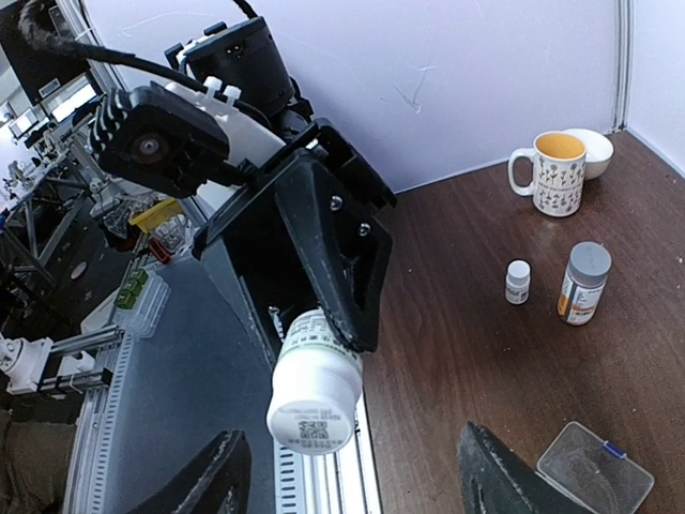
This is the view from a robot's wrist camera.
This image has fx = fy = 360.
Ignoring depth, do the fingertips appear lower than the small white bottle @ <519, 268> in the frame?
yes

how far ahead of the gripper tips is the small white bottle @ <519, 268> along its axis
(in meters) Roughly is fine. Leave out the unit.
0.33

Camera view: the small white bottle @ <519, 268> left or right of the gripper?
right

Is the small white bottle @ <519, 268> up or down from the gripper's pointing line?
down

